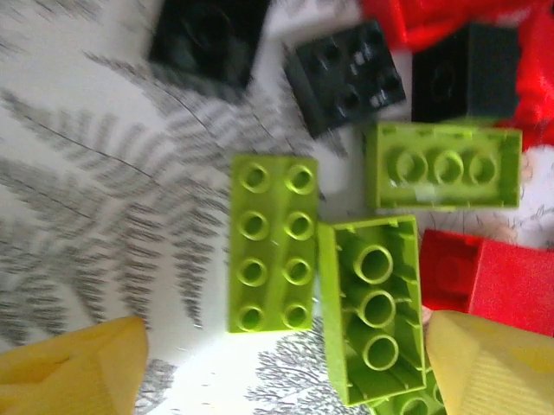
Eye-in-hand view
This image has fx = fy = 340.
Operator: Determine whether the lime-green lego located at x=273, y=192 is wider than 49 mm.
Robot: No.
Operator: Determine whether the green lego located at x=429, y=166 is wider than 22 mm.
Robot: Yes.
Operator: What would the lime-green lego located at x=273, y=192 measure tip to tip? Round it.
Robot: ~6 cm.
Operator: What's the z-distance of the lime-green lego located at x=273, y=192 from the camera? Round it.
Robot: ~12 cm.
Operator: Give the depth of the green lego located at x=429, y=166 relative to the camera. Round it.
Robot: ~13 cm.
